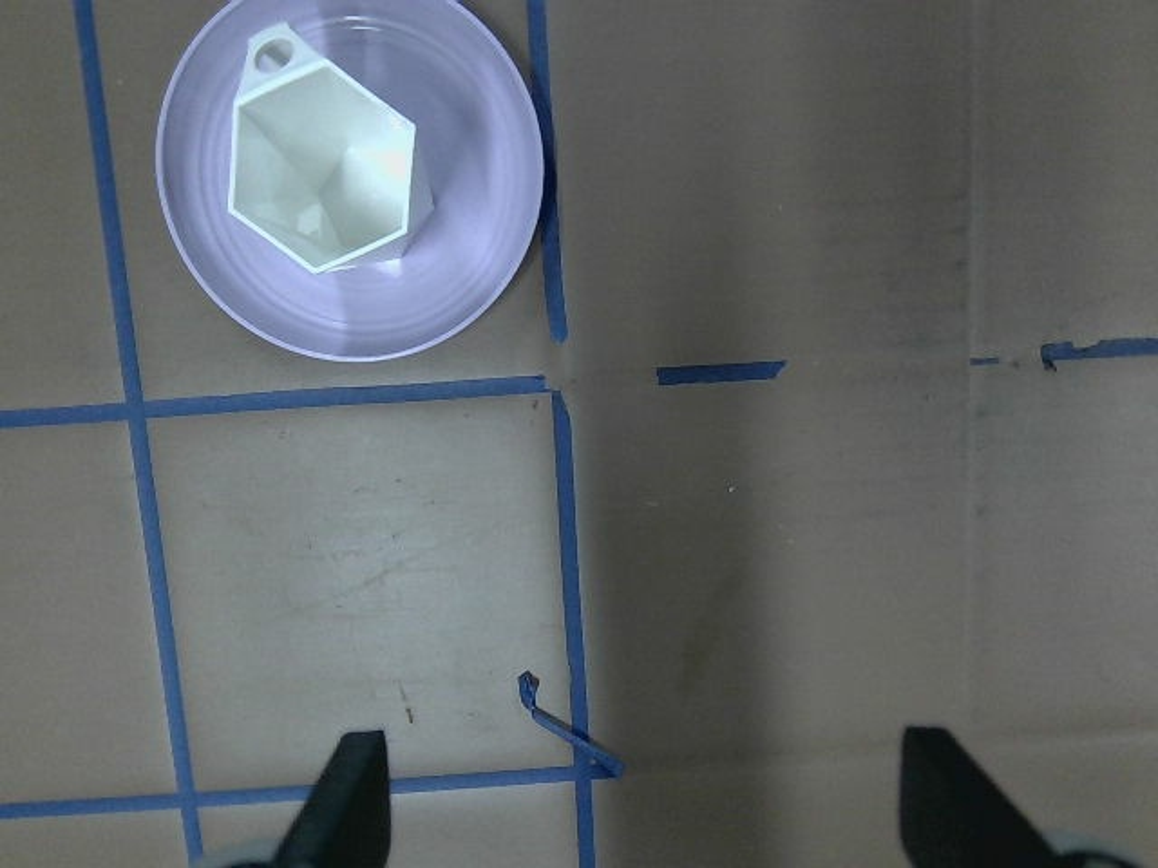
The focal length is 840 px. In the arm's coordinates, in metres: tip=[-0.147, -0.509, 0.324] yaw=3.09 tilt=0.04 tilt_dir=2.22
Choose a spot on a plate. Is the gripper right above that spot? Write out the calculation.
Plate: pixel (424, 55)
Spot straight below the gripper: (589, 457)
Gap right in the image ~ -0.086 m
Gap up in the image ~ 0.220 m
Image right, in the arm's axes = (cos(yaw), sin(yaw)) = (cos(3.09), sin(3.09)) = (-0.999, 0.052)
Image up, in the arm's axes = (-sin(yaw), cos(yaw)) = (-0.052, -0.999)
Move = gap right * image right + gap up * image up = -0.086 * (-0.999, 0.052) + 0.220 * (-0.052, -0.999) = (0.074, -0.224) m
Goal = tip + move = (-0.147, -0.509) + (0.074, -0.224) = (-0.073, -0.733) m
Length of the move = sqrt(0.074**2 + (-0.224)**2) = 0.236 m
Lined up (within 0.02 m)? 0.236 >= 0.02, so no
